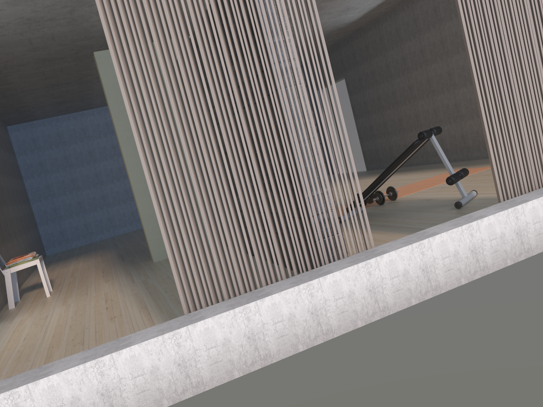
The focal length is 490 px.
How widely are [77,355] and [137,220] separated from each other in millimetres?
8925

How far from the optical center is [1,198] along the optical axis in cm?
709

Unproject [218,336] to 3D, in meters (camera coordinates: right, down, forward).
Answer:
(-0.24, 0.60, 2.22)

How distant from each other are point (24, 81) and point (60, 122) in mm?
3454

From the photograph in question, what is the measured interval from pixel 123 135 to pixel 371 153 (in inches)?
234

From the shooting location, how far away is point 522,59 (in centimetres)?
308

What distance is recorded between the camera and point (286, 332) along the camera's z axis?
7.65 feet

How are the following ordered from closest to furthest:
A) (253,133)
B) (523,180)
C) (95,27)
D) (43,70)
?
(253,133) → (523,180) → (95,27) → (43,70)

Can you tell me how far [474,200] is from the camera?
458cm

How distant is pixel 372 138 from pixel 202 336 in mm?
8444

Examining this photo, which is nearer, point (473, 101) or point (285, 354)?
point (285, 354)

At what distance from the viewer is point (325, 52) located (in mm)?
2618

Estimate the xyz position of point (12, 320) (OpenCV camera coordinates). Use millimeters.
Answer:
(-2428, 1096, 4583)

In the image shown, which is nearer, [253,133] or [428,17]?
[253,133]

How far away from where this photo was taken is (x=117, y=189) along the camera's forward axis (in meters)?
10.7

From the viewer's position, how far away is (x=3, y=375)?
3.01 m

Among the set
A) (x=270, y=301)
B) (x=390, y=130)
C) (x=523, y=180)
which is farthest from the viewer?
(x=390, y=130)

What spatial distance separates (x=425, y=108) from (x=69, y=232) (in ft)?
24.7

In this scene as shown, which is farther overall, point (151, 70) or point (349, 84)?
point (349, 84)

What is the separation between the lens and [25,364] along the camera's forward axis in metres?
3.12

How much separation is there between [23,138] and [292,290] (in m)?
9.44

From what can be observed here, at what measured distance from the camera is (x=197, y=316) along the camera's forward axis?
7.44 feet

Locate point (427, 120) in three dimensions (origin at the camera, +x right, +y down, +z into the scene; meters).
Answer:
(2.66, -1.41, 8.34)
